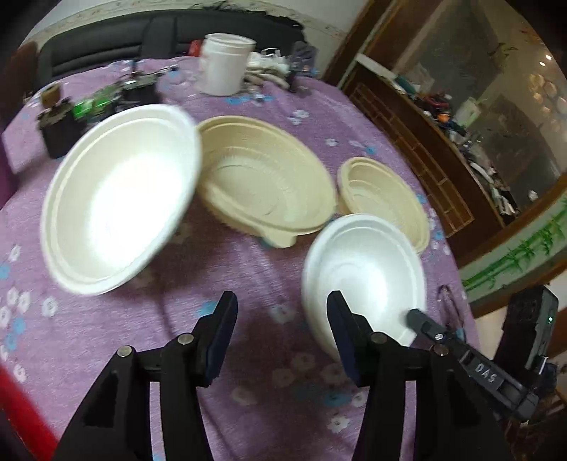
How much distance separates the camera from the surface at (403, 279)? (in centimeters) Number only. 19.4
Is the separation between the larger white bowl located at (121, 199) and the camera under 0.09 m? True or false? False.
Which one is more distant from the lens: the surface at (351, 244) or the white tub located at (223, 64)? white tub located at (223, 64)
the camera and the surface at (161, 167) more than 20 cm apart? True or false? False.
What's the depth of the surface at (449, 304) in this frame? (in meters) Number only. 0.259
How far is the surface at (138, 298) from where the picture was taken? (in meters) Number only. 0.138
